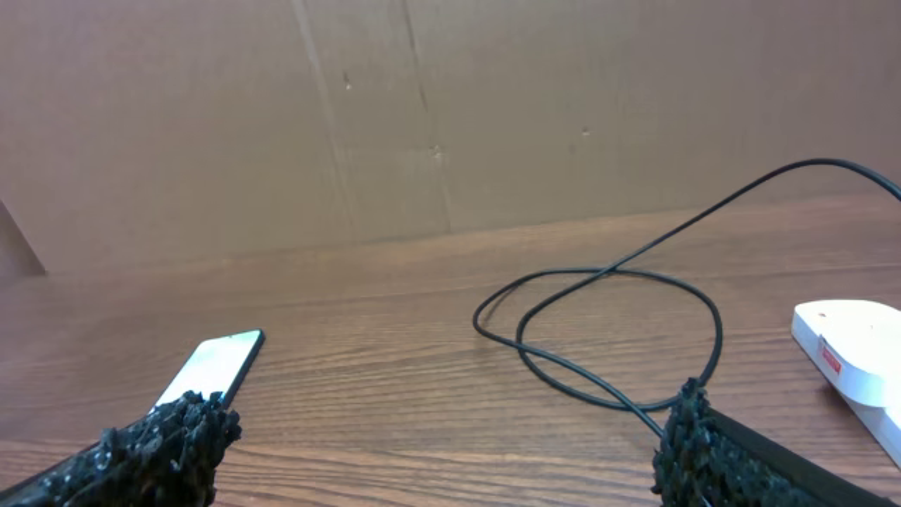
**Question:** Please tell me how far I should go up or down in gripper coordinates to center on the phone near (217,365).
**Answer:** Down 0.221 m

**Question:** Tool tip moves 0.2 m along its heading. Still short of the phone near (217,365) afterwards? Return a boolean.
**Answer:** True

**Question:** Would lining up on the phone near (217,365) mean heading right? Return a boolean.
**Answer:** False

